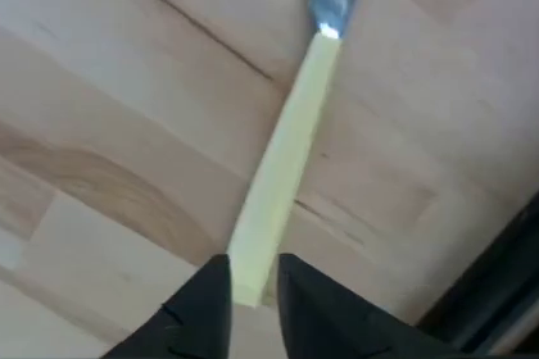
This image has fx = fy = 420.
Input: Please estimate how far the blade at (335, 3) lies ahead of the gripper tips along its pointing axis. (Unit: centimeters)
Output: 6.6 centimeters.
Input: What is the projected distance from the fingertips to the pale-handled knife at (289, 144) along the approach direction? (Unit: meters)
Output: 0.062 meters.
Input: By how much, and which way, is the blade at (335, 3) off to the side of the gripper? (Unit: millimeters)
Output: 29 millimeters right.
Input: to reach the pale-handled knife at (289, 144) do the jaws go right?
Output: Yes.
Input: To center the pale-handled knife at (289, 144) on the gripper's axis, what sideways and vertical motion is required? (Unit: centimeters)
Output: 1.5 centimeters right, then 2.2 centimeters up.
